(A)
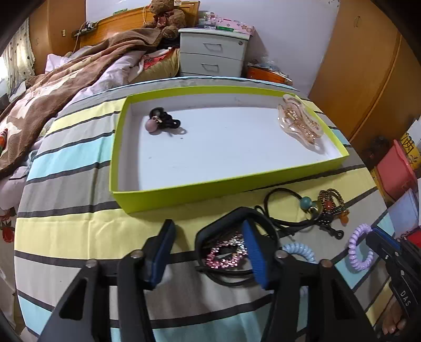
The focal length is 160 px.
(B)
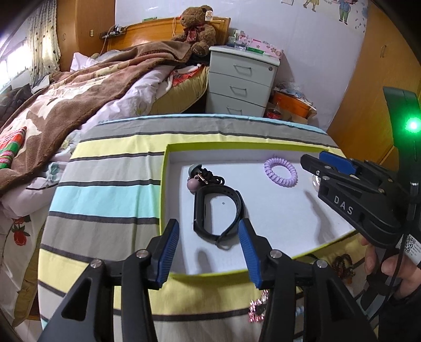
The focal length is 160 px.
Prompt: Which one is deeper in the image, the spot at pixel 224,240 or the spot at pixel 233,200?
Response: The spot at pixel 233,200.

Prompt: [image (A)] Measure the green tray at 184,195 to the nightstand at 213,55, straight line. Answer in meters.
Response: Approx. 0.957 m.

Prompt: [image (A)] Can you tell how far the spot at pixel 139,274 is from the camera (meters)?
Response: Approx. 0.064 m.

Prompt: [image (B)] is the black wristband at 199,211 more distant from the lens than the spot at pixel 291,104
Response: No.

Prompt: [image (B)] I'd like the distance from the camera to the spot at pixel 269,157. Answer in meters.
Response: Approx. 0.233 m.

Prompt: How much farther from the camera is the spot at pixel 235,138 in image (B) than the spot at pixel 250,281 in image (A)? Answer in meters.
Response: 0.160 m.

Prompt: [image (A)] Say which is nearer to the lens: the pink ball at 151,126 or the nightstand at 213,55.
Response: The pink ball.

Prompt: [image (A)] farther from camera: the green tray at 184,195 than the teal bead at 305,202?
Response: No.

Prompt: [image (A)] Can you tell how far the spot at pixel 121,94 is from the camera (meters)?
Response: Approx. 0.236 m.

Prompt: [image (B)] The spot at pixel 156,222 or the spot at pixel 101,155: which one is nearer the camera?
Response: The spot at pixel 156,222.

